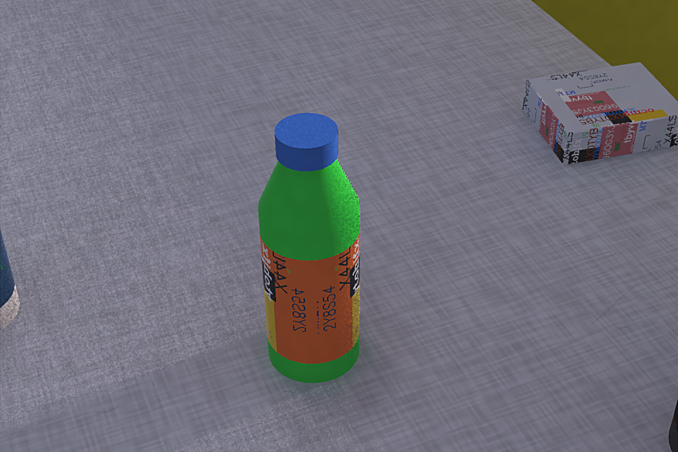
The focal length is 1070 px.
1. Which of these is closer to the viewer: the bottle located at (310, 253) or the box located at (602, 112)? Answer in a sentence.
The closer one is the bottle.
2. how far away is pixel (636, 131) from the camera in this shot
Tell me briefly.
Depth: 726 millimetres.
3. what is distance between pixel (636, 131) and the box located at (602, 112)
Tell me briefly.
Around 26 millimetres.
